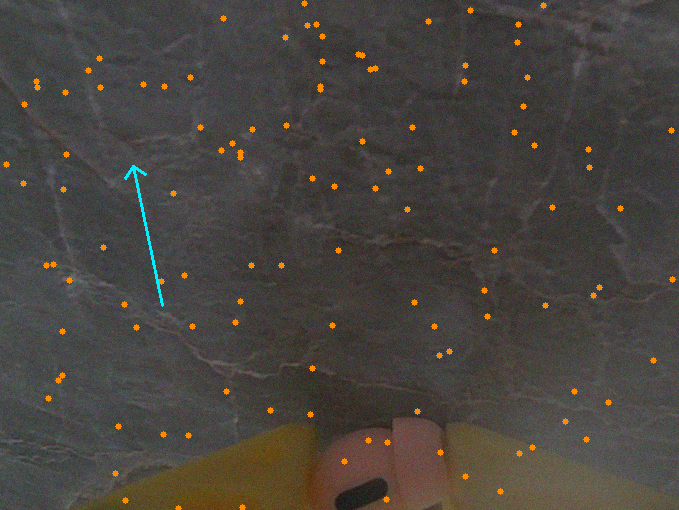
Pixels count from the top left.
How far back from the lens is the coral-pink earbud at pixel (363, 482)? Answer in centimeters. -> around 8.3cm
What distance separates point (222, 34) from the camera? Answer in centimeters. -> around 6.3cm
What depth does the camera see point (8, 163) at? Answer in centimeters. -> around 8.0cm
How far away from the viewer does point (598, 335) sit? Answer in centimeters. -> around 7.5cm
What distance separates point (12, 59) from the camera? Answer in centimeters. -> around 7.1cm
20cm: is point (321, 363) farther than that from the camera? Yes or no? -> no
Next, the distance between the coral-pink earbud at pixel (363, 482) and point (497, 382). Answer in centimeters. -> around 2.4cm
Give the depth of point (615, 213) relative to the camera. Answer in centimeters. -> around 6.5cm
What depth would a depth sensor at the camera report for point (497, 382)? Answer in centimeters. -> around 8.3cm
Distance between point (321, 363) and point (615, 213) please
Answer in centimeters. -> around 4.7cm
